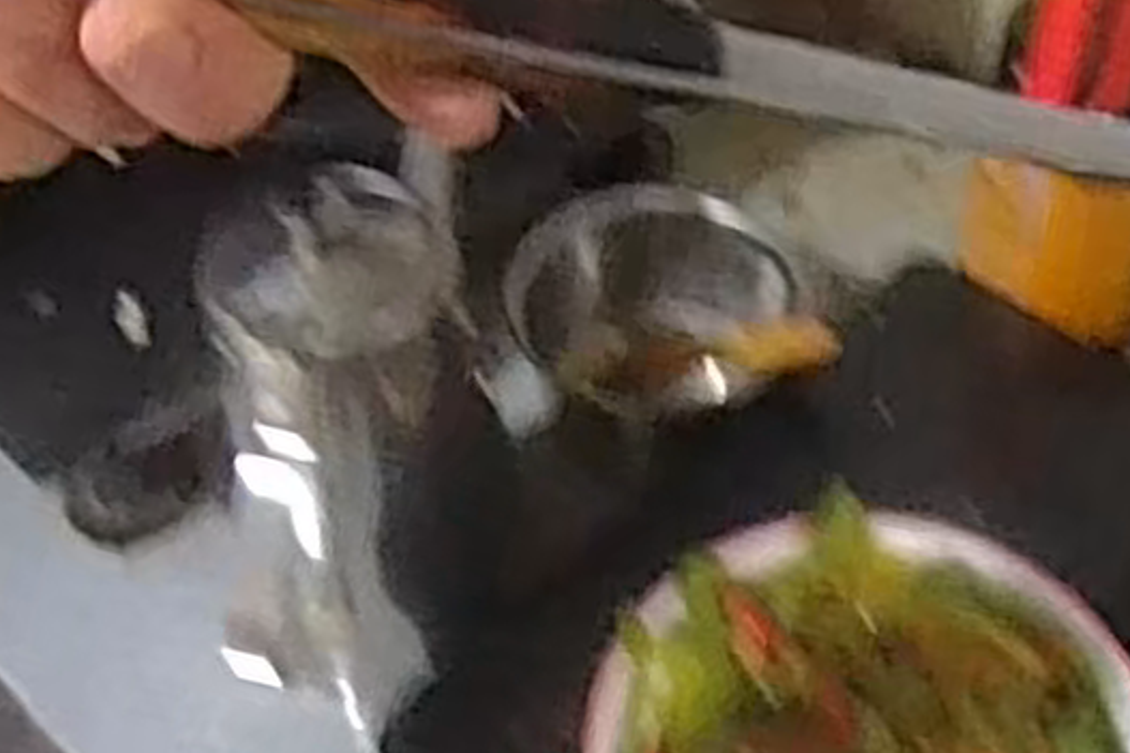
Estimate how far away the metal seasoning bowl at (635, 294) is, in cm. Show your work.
Opposite edges: (500, 295), (805, 295)
Actual size ≈ 14.2 cm
Size in pixels = 805 - 500 = 305 px
Focal length ≈ 1680 px
Distance from the camera = focal length * actual size / size in pixels = 1680 * 14.2 / 305 = 78.2 cm
